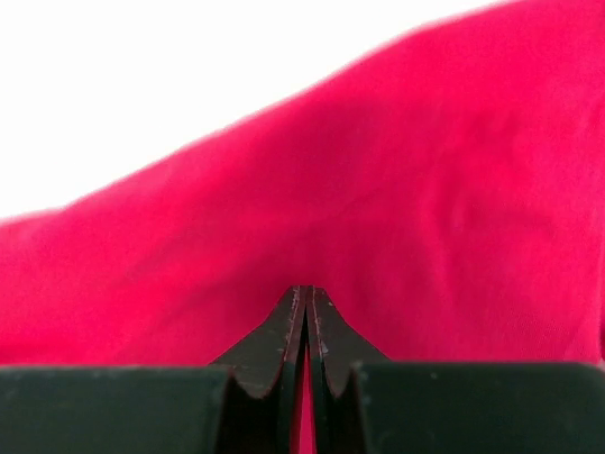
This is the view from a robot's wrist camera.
[request] Say how far the spot at (149, 302) is from the spot at (550, 205). Answer in mm.
[reply] 144 millimetres
[request] What is the distance between the spot at (547, 26) and the spot at (190, 67), measured point to point, in mm?
[reply] 126 millimetres
[request] Give me the direct distance from the spot at (579, 175) to the spot at (185, 300). Answer in mm.
[reply] 148 millimetres
[request] At what distance from the camera does the spot at (410, 125) appear, in mm?
[reply] 153 millimetres
[request] Can you tell how far the spot at (190, 67) is from the camera, in mm?
[reply] 151 millimetres
[request] For this image, determine the depth of the spot at (149, 302). Answer in mm.
[reply] 144 millimetres
[request] Given 300 millimetres, is the spot at (547, 26) nearer the camera than that?
[reply] yes
[request] Quick sanity check: the spot at (550, 205) more than 320 millimetres out from the camera?
[reply] no
